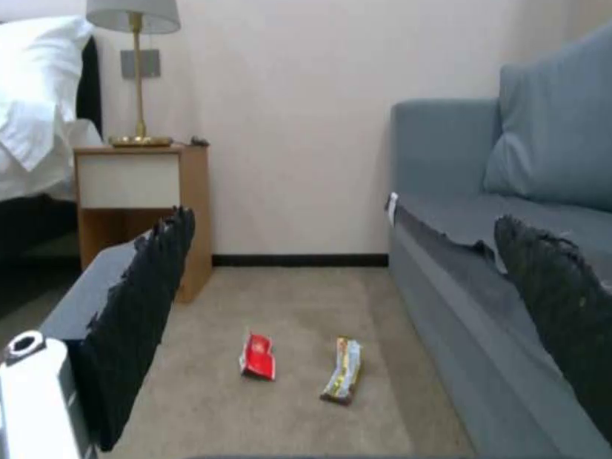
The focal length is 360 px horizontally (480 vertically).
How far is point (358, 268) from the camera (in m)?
1.713
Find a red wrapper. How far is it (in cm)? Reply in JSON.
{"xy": [256, 360], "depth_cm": 96.4}
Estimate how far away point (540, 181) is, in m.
1.187
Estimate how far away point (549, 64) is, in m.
1.242
